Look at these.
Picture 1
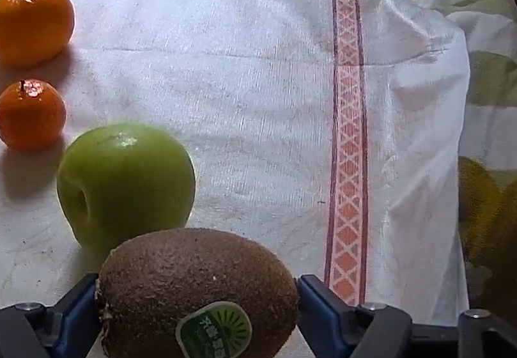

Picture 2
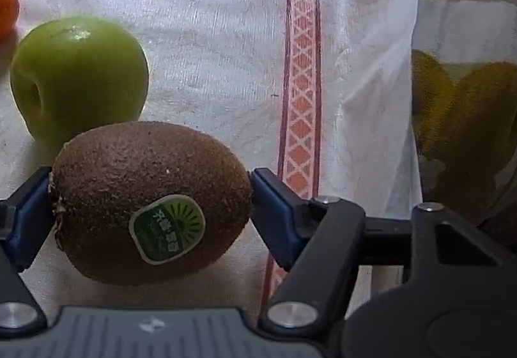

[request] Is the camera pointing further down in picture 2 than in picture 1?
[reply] Yes.
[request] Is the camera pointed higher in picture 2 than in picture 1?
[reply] No.
